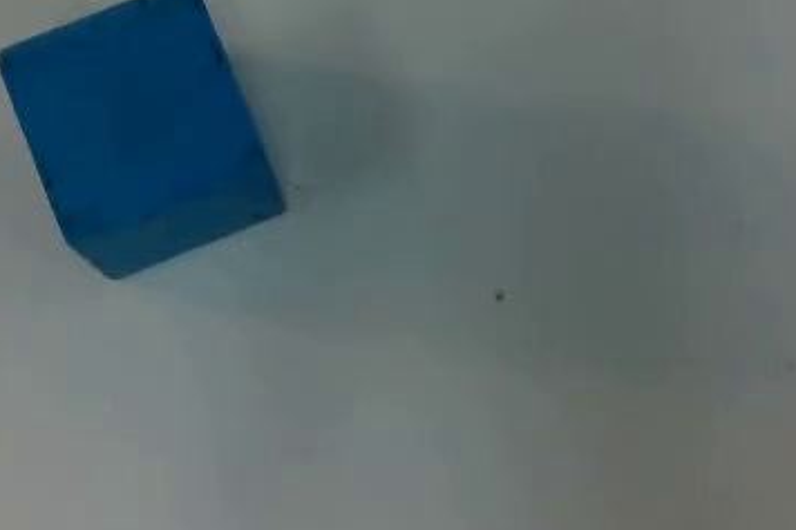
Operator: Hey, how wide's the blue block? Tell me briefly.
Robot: Probably around 4.9 cm.
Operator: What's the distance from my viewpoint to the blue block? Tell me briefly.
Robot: 30.8 cm or so.
